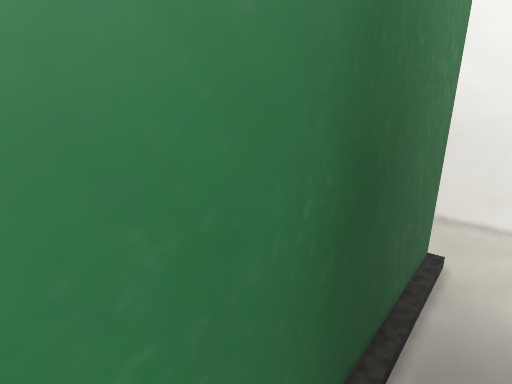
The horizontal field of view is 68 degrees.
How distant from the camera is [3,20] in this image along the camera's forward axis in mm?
198

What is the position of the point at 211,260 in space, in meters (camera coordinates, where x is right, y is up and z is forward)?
(-0.045, -0.070, 0.384)

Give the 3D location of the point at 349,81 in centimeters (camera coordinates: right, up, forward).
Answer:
(14.6, 17.2, 58.7)

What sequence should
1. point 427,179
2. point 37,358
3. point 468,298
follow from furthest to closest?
1. point 468,298
2. point 427,179
3. point 37,358

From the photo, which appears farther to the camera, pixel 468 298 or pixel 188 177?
pixel 468 298

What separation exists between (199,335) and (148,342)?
2.82 inches

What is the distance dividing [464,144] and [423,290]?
1085 mm

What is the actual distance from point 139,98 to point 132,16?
0.180ft

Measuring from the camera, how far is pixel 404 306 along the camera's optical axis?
123.4cm

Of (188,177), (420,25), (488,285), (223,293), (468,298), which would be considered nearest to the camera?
(188,177)

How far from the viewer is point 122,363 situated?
0.311 meters

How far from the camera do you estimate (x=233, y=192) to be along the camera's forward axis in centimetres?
39.3

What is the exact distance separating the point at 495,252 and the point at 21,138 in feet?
6.751

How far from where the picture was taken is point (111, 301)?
0.290m

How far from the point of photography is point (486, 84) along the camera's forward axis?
194.0 cm

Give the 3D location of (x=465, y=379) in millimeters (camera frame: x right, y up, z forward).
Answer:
(556, -497, 1000)

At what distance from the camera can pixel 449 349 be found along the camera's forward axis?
3.653 feet

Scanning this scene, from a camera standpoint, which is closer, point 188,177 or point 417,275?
point 188,177

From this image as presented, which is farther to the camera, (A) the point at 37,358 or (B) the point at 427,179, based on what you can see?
(B) the point at 427,179

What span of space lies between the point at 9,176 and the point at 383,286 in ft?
3.337

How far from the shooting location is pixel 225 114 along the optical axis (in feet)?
1.177

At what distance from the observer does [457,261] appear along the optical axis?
1688 mm

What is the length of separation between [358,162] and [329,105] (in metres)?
0.183
